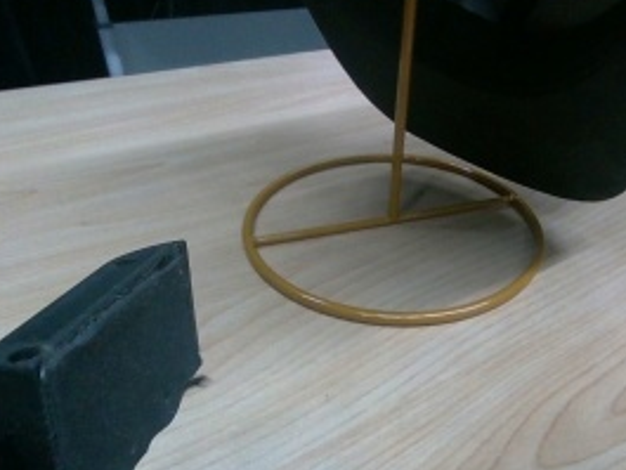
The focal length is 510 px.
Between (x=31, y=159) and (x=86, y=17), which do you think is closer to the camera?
(x=31, y=159)

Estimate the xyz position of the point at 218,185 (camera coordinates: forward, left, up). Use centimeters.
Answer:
(32.4, 5.6, 3.0)

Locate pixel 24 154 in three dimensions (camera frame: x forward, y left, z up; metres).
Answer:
(0.366, 0.186, 0.052)

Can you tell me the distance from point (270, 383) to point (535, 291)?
0.13m

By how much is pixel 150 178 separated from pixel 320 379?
0.639 ft

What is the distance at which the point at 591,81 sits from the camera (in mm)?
172

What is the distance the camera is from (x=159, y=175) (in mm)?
336

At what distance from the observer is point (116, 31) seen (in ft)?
5.32

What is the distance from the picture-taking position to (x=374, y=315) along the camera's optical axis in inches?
8.46

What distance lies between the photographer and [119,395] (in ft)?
0.24

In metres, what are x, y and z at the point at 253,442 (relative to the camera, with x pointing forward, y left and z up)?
(0.173, 0.019, -0.069)

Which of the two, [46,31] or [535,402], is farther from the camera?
[46,31]

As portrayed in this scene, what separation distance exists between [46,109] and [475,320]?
1.237ft

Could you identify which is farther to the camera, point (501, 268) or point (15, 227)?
point (15, 227)

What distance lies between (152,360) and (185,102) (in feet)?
1.29

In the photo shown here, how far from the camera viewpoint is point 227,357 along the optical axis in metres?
0.21

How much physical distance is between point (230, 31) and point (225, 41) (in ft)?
0.11

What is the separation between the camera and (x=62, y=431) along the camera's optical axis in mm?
63

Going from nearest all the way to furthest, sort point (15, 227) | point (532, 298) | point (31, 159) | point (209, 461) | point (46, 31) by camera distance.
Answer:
point (209, 461) < point (532, 298) < point (15, 227) < point (31, 159) < point (46, 31)

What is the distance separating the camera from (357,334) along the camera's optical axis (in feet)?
0.69

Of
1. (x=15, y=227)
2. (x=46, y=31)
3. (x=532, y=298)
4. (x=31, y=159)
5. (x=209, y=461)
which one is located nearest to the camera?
(x=209, y=461)

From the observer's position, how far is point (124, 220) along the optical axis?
0.29 m

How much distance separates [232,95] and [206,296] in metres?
0.27
